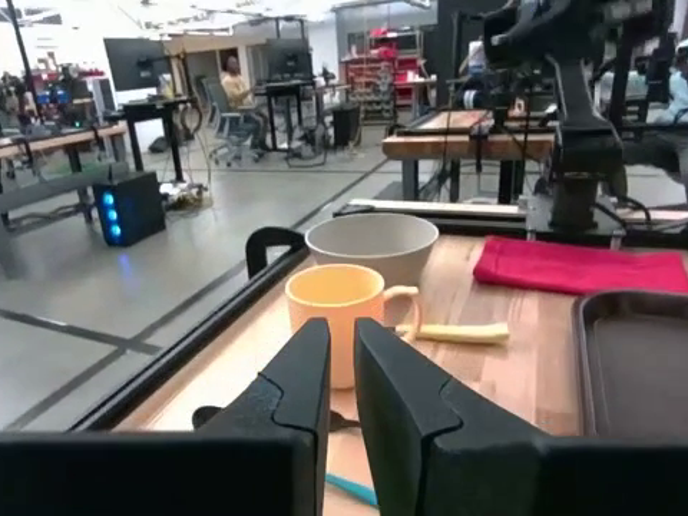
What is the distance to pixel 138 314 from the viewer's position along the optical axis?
2336mm

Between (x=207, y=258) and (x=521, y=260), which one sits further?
(x=207, y=258)

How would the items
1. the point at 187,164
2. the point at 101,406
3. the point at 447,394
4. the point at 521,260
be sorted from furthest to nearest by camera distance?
the point at 187,164 > the point at 521,260 > the point at 101,406 > the point at 447,394

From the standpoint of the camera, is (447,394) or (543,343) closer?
(447,394)

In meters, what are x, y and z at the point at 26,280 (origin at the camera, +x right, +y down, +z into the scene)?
(-2.069, 0.144, 2.838)

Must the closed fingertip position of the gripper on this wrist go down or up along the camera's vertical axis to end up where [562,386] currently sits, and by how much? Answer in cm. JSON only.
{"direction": "down", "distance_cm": 8.7}

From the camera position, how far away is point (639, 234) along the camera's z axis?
2.219 feet

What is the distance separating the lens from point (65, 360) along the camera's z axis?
1961mm

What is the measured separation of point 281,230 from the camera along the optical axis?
691 mm

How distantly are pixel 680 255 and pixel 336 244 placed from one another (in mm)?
436

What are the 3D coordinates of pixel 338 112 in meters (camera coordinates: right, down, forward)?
(-0.071, -1.656, 5.317)

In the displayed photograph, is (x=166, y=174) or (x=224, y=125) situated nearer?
(x=166, y=174)

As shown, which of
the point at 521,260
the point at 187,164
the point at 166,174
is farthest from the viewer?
the point at 187,164

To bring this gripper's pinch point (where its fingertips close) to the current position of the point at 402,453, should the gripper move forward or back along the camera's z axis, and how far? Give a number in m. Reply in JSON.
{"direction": "back", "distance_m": 0.036}

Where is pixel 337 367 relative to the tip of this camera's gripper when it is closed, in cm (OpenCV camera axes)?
(-0.7, 7.4, 28.9)

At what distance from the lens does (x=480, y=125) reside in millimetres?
1697

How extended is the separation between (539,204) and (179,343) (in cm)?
59.8

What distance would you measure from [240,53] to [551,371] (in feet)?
18.27

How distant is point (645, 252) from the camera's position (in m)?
0.66

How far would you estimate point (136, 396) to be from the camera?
1.298ft

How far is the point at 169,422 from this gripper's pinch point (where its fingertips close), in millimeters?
321

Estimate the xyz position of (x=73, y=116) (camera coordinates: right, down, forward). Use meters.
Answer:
(-2.094, -1.096, 3.419)

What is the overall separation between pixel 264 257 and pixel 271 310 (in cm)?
17.0

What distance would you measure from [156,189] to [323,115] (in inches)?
96.23

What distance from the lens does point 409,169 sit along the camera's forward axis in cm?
182.1

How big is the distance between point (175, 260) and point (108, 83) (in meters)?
1.87

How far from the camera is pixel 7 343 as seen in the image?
2116 mm
